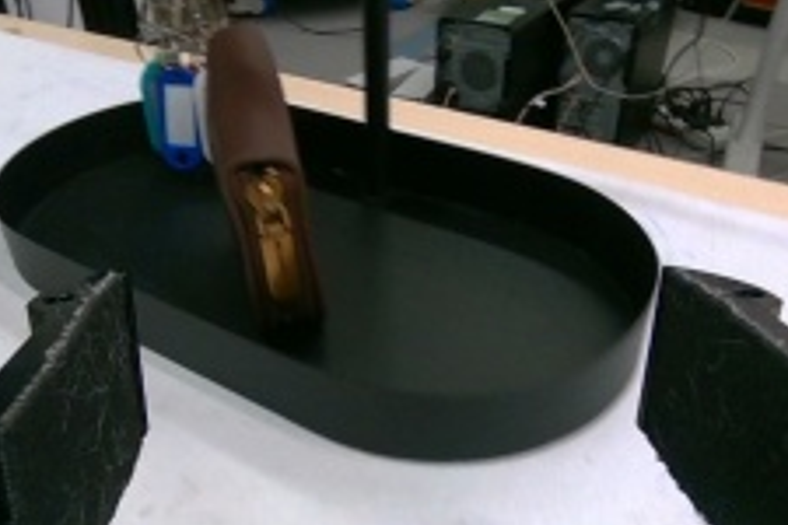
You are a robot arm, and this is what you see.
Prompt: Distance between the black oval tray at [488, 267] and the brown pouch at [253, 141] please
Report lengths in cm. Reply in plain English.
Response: The real-world distance between the black oval tray at [488, 267] and the brown pouch at [253, 141] is approximately 12.6 cm.

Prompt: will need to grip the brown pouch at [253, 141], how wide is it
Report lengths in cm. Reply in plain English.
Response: For the brown pouch at [253, 141], the width is 2.4 cm.

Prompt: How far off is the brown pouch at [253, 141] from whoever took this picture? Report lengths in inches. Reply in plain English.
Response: The distance from the camera to the brown pouch at [253, 141] is 9.2 in.

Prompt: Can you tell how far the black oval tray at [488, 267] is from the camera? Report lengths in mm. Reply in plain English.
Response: Measured from the camera, the black oval tray at [488, 267] is 318 mm away.

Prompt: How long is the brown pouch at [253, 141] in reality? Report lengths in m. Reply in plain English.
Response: The longest visible dimension of the brown pouch at [253, 141] is 0.109 m.

